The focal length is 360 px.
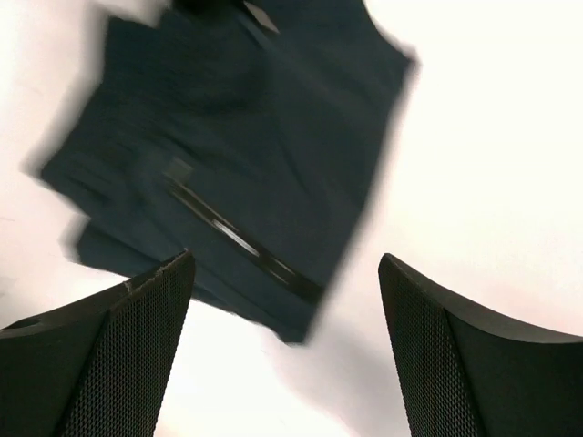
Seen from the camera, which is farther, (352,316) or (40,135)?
(40,135)

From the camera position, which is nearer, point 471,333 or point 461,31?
point 471,333

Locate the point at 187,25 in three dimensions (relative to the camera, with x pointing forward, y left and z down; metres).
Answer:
(0.334, 0.106, -0.180)

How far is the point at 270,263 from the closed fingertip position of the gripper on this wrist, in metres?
0.146

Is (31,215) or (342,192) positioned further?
(31,215)

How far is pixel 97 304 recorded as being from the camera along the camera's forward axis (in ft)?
0.296

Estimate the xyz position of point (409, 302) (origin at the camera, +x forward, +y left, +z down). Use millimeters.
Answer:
(107, -33, 26)

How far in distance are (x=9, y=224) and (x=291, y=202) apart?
27.0 centimetres

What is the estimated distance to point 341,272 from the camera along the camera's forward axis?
0.300 meters

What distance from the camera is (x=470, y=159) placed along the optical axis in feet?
0.999

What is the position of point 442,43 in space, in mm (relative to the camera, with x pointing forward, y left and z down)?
(320, -129, -156)

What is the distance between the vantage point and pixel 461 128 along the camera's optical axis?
1.012 ft

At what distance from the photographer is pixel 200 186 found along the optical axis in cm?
29.5

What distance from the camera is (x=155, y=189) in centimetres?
30.3

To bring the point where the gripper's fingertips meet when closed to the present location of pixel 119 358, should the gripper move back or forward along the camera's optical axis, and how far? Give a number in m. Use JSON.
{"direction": "back", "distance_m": 0.060}

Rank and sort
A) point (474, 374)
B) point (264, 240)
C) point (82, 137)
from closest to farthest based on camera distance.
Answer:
1. point (474, 374)
2. point (264, 240)
3. point (82, 137)

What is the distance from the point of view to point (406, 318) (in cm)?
10.9

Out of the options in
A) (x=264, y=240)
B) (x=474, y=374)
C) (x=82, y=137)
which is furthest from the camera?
(x=82, y=137)

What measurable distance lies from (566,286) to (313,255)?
0.206 metres

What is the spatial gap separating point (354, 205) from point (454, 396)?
0.749ft

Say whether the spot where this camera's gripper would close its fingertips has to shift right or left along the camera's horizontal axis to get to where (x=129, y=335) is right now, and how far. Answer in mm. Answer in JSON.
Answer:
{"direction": "left", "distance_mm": 39}

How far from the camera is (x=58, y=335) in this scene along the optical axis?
67 mm

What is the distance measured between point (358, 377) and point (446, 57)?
0.287 meters

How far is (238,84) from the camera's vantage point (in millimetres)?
310

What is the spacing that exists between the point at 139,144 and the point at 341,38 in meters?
0.199

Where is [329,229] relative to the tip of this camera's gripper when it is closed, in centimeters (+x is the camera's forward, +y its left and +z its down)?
(14.5, -3.0, -0.8)

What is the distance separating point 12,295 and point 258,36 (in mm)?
325
